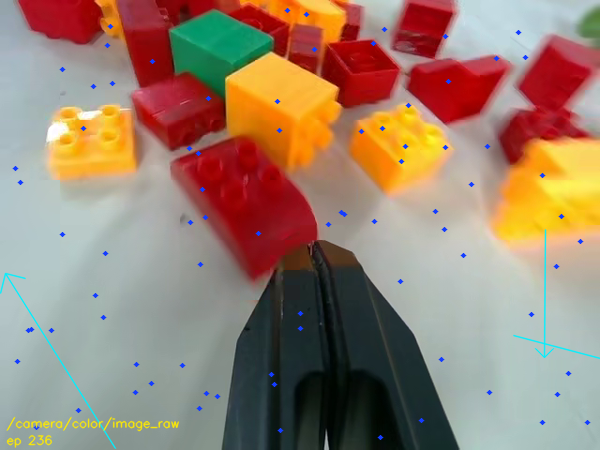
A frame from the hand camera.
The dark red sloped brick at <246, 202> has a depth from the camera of 0.128m.
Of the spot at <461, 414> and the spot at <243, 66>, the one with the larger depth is the spot at <243, 66>.
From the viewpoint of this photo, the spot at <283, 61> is 0.160m away.
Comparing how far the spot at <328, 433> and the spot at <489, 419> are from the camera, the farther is the spot at <489, 419>.
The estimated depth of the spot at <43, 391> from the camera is 0.104m.
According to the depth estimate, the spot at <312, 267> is 0.078m from the camera.
